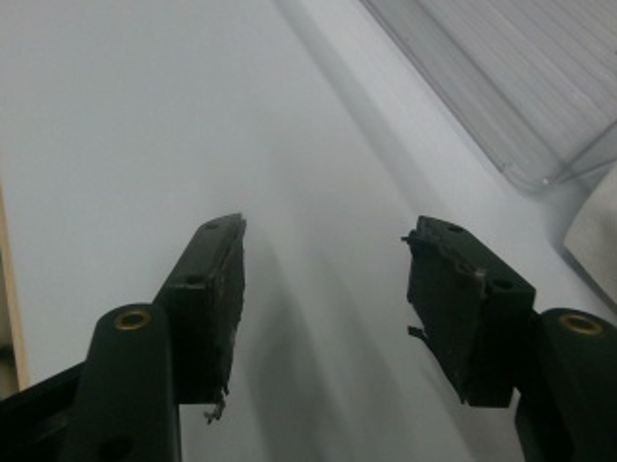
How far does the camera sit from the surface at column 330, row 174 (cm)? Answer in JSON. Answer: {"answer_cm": 15.4}
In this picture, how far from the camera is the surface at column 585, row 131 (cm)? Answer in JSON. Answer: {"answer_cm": 17.1}
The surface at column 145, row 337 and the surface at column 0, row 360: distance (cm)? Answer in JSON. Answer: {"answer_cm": 18.2}
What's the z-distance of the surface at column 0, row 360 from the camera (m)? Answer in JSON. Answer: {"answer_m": 0.191}
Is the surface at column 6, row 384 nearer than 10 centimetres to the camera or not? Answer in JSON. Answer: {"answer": false}
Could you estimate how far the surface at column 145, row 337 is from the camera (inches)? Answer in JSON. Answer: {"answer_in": 2.5}
